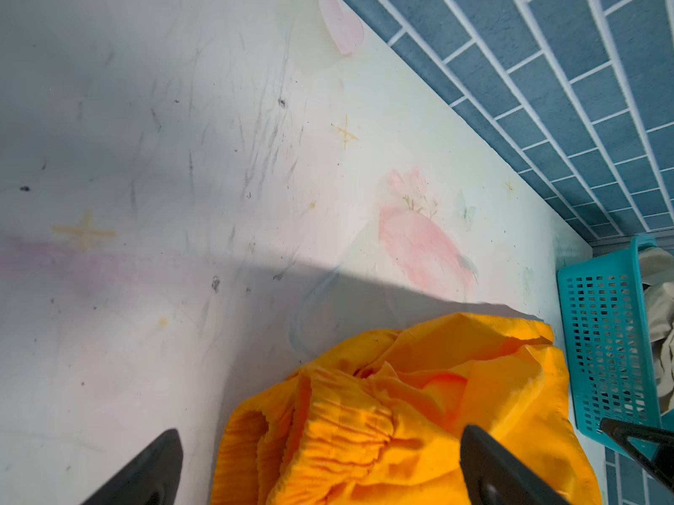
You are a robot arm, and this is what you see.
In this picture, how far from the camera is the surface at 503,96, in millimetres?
375 millimetres from the camera.
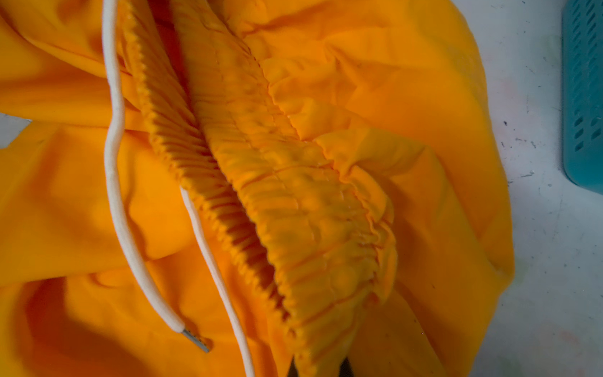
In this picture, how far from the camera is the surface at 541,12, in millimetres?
236 millimetres from the camera.
